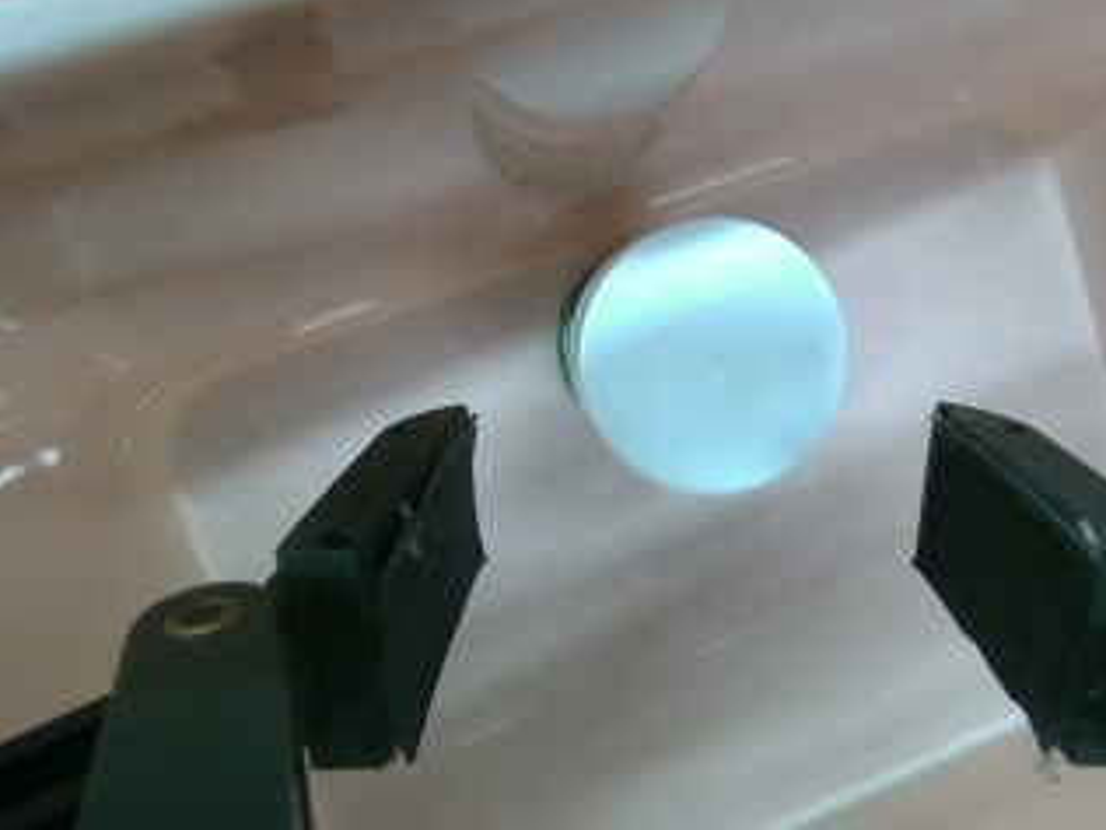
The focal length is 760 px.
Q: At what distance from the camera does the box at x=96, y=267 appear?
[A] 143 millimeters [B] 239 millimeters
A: A
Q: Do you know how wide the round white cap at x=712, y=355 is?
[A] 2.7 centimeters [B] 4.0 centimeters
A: B
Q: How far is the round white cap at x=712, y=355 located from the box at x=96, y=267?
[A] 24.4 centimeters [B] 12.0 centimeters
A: B
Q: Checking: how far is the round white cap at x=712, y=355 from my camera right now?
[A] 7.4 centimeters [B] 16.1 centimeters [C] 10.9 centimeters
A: C
